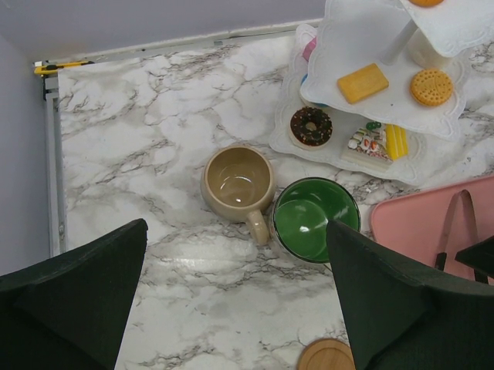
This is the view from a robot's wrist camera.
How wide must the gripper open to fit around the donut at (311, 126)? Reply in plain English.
It measures about 6.4 cm.
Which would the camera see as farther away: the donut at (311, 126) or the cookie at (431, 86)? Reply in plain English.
Looks like the donut.
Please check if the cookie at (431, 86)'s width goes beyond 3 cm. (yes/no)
yes
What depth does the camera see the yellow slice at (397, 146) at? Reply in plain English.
I'd say 47.4 cm.
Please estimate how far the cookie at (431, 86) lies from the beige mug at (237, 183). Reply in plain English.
28.0 cm or so.
